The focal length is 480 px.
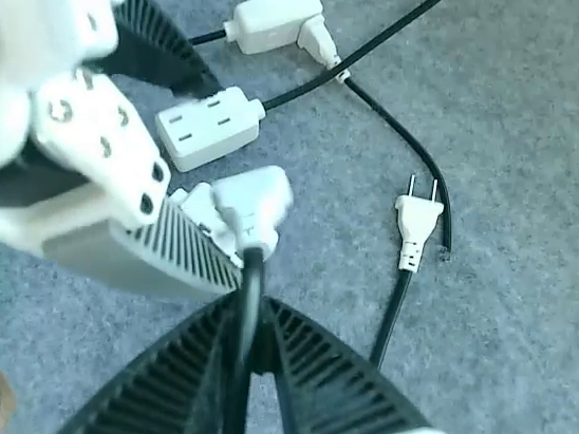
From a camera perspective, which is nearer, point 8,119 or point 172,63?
point 8,119

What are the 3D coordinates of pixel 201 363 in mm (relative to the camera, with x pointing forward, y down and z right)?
(99, 30, -18)

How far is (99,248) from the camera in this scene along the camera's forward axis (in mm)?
107

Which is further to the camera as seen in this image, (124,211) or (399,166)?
(399,166)

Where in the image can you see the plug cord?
[247, 278]

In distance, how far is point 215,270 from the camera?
0.453 feet

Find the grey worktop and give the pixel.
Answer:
[530, 357]

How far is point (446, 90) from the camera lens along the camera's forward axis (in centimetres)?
29.0

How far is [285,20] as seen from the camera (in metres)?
0.271

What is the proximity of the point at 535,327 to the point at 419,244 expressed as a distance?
7.2 cm

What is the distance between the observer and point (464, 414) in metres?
0.230

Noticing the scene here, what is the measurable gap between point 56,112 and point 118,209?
0.024 metres

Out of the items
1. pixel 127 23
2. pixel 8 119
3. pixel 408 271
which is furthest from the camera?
pixel 408 271

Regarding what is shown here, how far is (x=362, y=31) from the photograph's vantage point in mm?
298

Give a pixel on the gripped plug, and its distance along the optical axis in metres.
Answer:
(250,202), 0.127 metres

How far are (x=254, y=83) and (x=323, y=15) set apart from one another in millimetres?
68

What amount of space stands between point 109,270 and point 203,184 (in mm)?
125

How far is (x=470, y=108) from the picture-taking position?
287 millimetres

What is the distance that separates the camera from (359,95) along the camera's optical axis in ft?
0.922

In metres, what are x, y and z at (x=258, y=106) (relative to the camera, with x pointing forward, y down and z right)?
(0.263, -0.062, -0.017)
